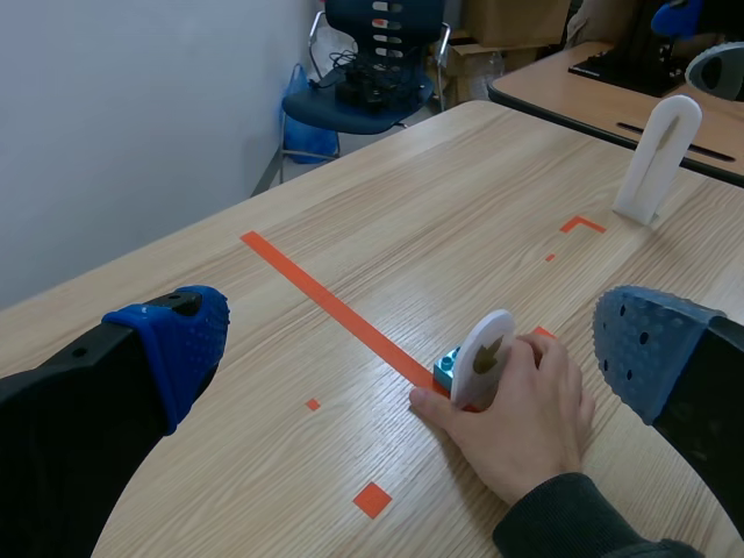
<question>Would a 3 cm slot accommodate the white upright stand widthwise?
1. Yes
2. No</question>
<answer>2. No</answer>
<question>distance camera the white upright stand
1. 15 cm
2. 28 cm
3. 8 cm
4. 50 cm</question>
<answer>4. 50 cm</answer>
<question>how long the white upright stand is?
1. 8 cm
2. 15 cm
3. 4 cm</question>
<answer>2. 15 cm</answer>
